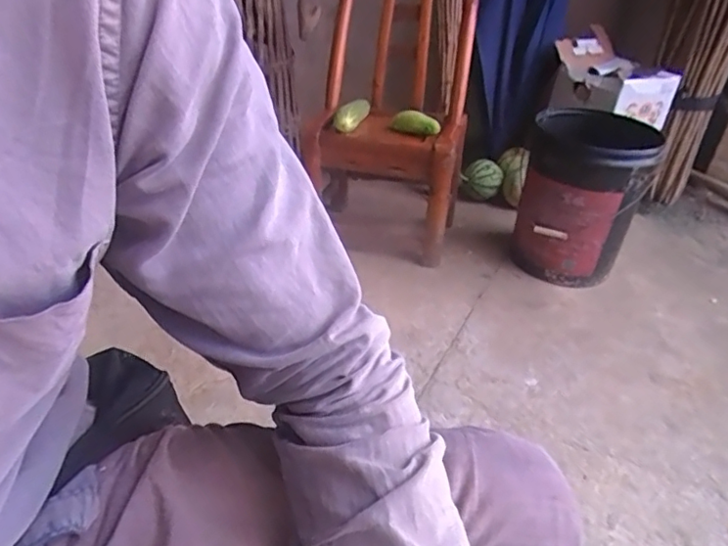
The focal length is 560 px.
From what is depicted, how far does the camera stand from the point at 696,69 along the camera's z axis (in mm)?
1698

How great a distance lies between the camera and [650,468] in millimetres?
980

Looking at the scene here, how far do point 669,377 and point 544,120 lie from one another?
2.270 ft

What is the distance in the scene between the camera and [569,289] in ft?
4.679

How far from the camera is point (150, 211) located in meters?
0.254

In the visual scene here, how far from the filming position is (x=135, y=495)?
14.76 inches

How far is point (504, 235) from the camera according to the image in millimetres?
1597

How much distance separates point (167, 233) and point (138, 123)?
52 mm

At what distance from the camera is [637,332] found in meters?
1.261

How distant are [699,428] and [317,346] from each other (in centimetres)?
103.1

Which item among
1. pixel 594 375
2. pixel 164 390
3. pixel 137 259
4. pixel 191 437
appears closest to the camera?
pixel 137 259

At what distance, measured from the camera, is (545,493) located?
1.189 ft

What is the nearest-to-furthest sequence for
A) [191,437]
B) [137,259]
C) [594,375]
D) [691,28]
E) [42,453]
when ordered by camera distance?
[137,259]
[42,453]
[191,437]
[594,375]
[691,28]

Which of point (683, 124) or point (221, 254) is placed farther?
point (683, 124)

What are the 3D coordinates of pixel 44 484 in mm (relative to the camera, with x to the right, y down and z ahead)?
(-205, 136, 360)

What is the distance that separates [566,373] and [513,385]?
13.2cm

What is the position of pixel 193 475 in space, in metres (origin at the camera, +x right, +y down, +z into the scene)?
(-0.117, 0.139, 0.386)

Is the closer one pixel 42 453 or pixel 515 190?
pixel 42 453

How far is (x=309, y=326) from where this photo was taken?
1.060ft

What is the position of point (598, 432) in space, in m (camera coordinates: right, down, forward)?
(0.424, 0.287, 1.014)

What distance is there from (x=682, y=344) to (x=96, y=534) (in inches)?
50.39

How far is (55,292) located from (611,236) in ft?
4.416
